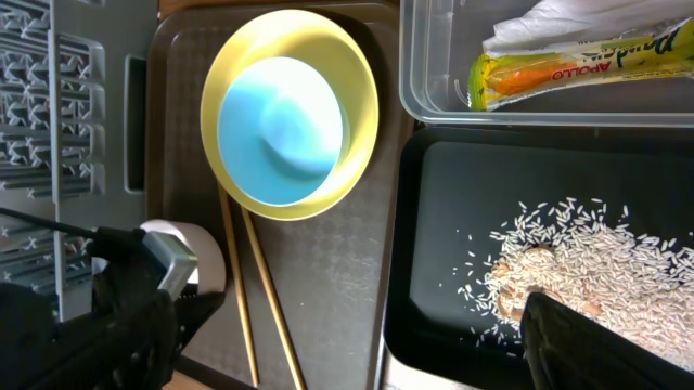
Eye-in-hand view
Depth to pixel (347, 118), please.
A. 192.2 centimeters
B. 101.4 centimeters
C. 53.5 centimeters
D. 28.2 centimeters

D.

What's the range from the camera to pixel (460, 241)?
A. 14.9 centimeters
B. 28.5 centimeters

B.

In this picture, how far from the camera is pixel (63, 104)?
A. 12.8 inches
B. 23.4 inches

A.

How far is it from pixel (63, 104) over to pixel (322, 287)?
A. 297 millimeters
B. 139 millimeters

A.

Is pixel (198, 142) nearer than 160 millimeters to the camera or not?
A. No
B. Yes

A.

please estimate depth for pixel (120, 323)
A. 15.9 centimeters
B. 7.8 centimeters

B.

